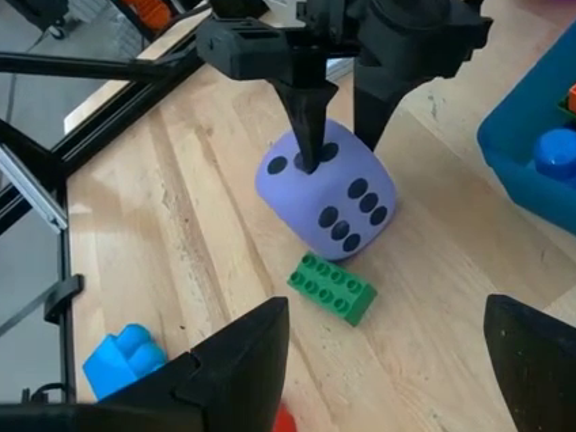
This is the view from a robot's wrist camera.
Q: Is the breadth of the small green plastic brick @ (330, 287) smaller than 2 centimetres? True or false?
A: False.
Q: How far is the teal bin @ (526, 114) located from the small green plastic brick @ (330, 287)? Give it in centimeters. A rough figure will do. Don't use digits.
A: Eighteen centimetres.
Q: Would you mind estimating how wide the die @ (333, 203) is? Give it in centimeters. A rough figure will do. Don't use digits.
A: Ten centimetres.
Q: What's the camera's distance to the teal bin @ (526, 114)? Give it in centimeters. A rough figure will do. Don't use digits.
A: Twenty-nine centimetres.
